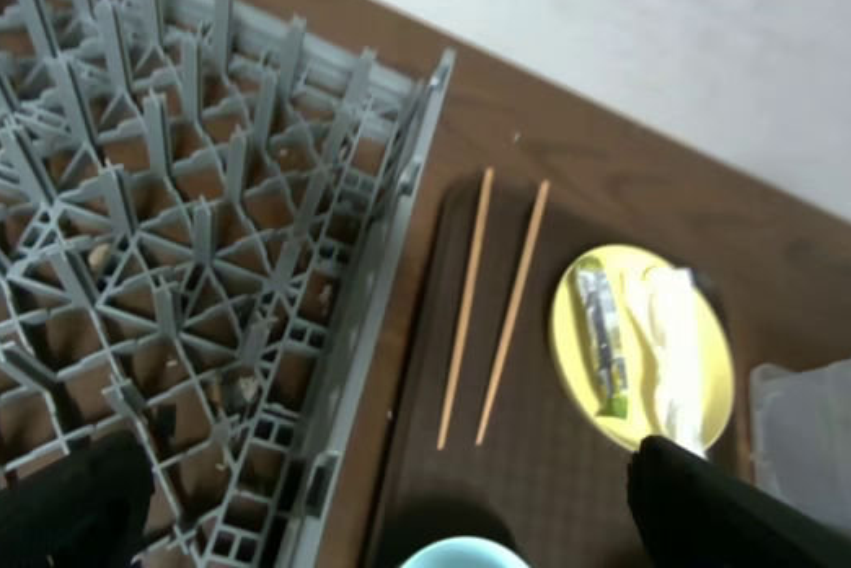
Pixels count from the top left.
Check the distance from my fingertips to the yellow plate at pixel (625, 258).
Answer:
Roughly 0.447 meters.
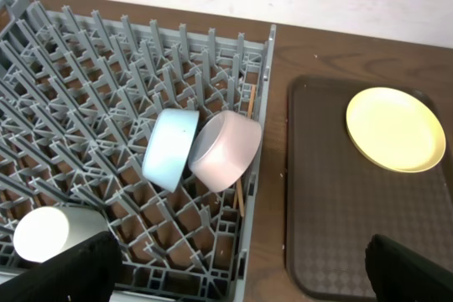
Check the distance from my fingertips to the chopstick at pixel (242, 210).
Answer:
Roughly 0.240 meters.
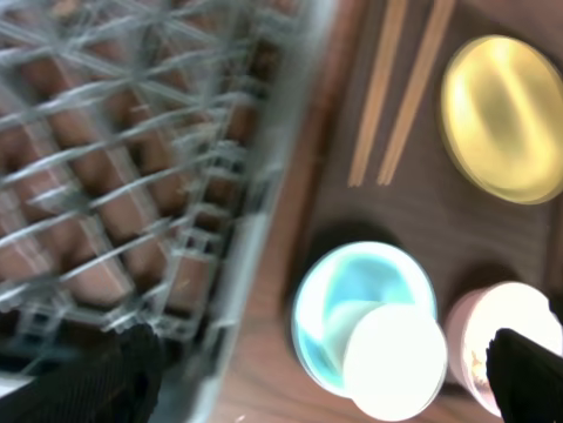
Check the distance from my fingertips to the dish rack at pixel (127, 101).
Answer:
Roughly 0.273 meters.
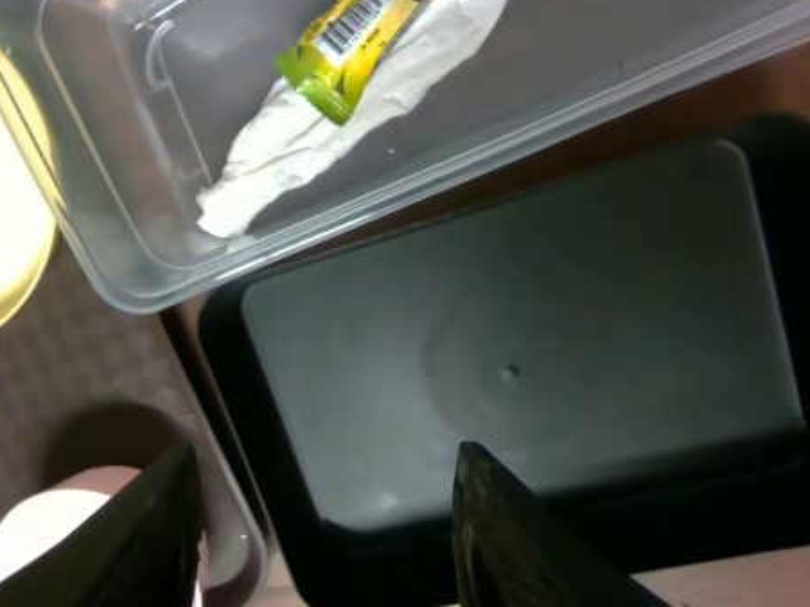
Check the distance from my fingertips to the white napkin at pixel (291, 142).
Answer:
Roughly 0.196 meters.
